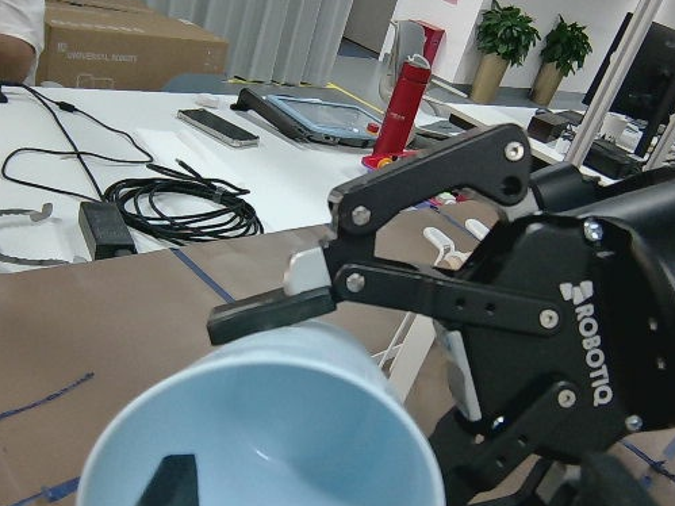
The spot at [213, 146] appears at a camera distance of 1188 mm.
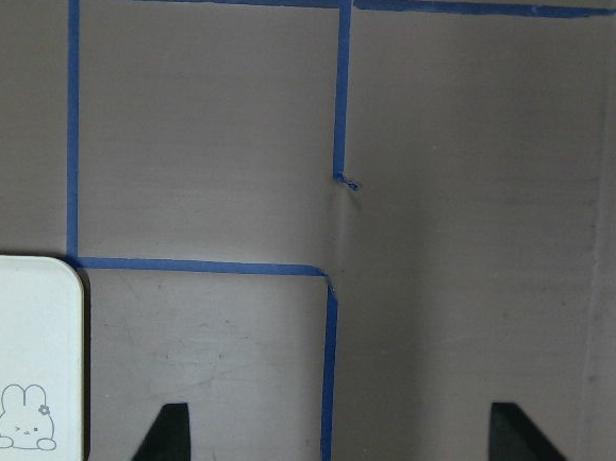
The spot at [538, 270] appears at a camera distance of 455 mm.
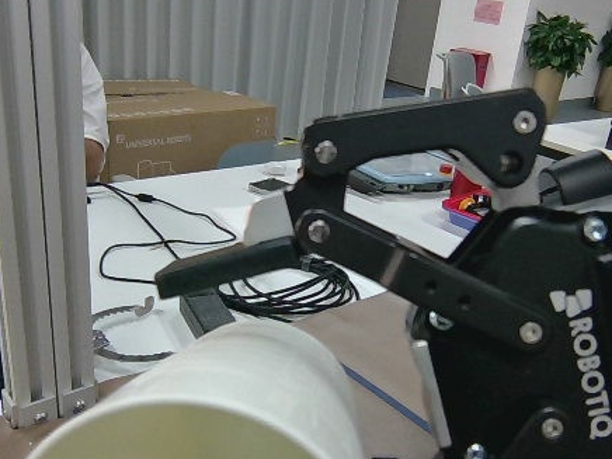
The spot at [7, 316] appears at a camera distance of 458 mm.
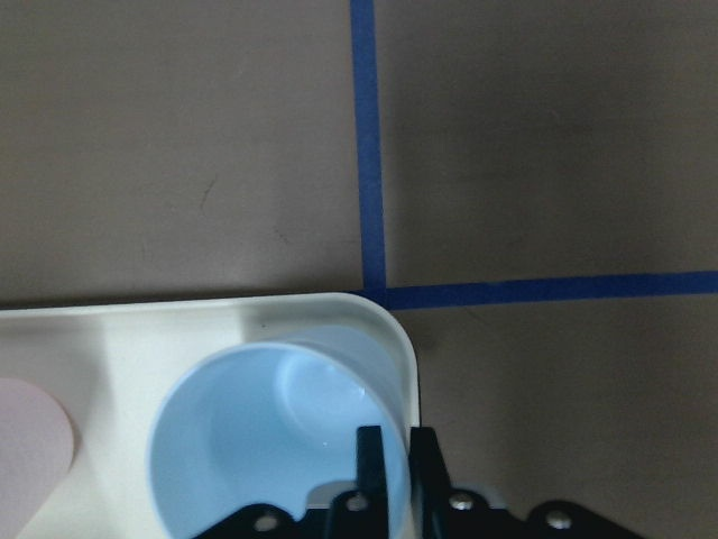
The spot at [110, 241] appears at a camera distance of 226 mm.
